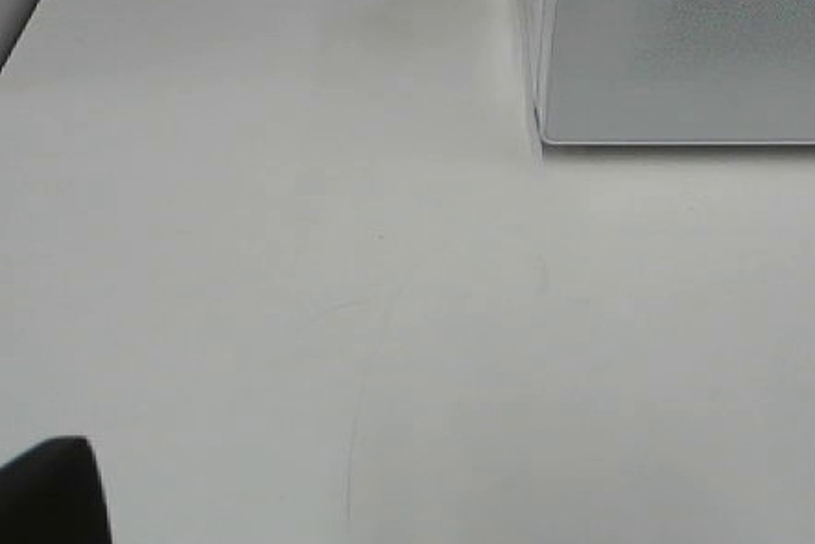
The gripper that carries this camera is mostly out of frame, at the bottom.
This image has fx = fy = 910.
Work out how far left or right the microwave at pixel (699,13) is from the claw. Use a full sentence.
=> Seen from the wrist camera, the microwave at pixel (699,13) is offset from the fingertips by 13.0 cm to the right.
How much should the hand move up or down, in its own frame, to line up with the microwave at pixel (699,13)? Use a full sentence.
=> In the gripper's frame, the microwave at pixel (699,13)'s up/down displacement from the approach line is 3.6 cm up.
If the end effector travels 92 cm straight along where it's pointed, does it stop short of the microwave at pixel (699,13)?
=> no
